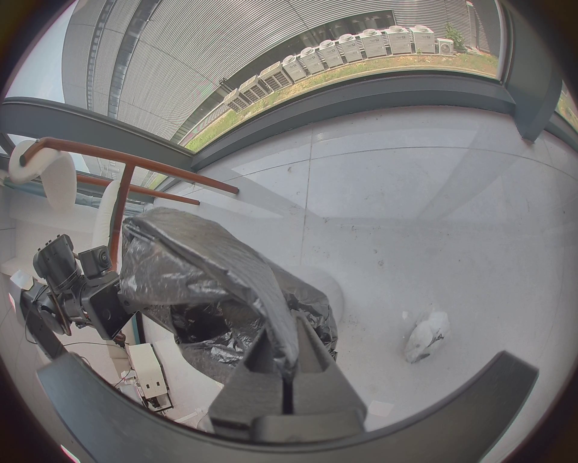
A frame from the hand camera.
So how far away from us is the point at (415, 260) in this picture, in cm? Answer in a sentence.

The point at (415, 260) is at a depth of 26.3 centimetres.

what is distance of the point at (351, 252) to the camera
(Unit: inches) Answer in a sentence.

The estimated depth of the point at (351, 252) from the camera is 13.4 inches.

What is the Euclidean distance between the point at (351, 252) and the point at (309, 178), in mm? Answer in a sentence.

The vector from the point at (351, 252) to the point at (309, 178) has a length of 228 millimetres.

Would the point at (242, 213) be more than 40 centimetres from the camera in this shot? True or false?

True.

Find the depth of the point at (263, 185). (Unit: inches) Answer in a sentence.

The point at (263, 185) appears at a camera distance of 20.4 inches.

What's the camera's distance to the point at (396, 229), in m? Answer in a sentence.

The distance from the camera to the point at (396, 229) is 0.292 metres.

